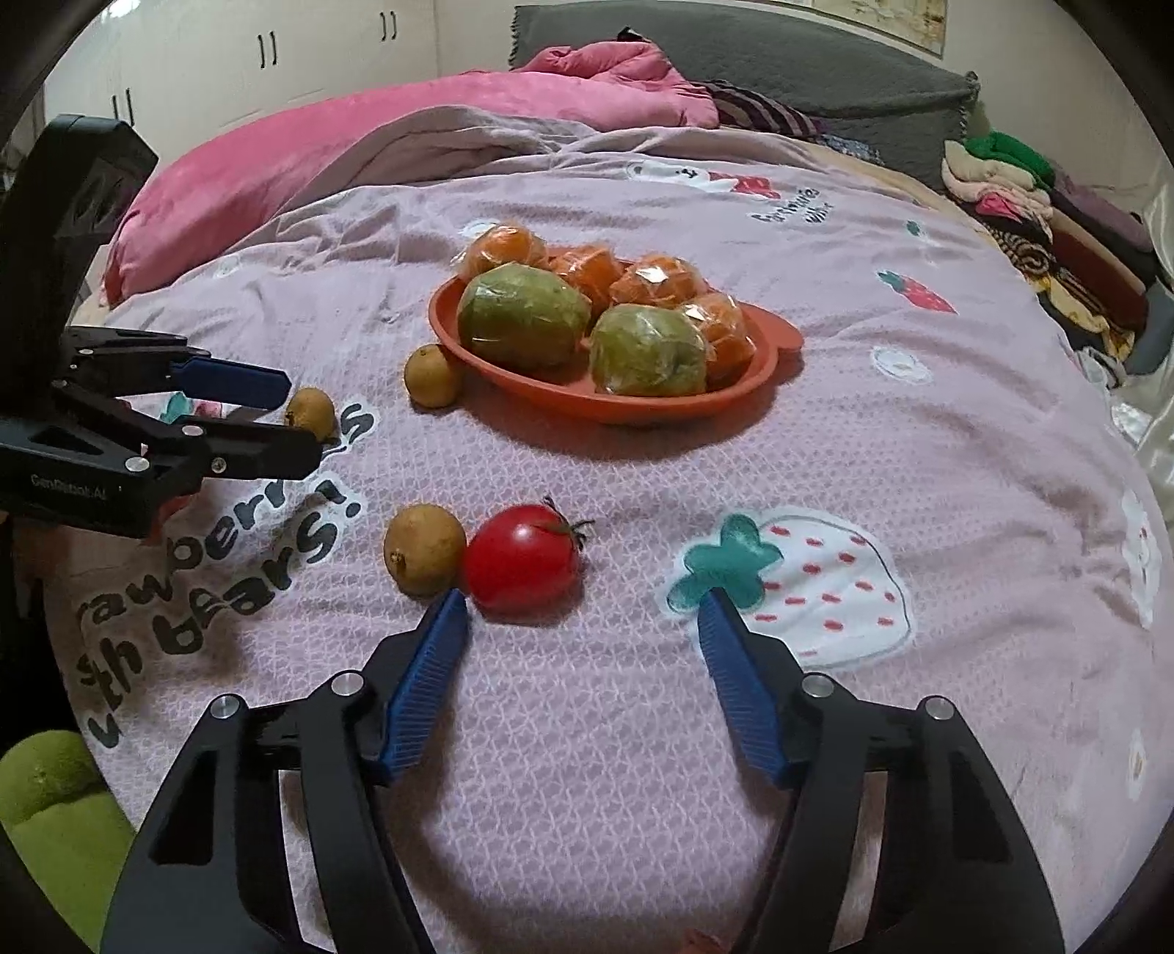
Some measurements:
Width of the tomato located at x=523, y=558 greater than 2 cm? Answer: yes
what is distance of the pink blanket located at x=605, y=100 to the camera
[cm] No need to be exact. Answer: about 54 cm
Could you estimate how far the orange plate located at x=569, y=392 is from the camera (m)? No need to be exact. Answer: about 0.14 m
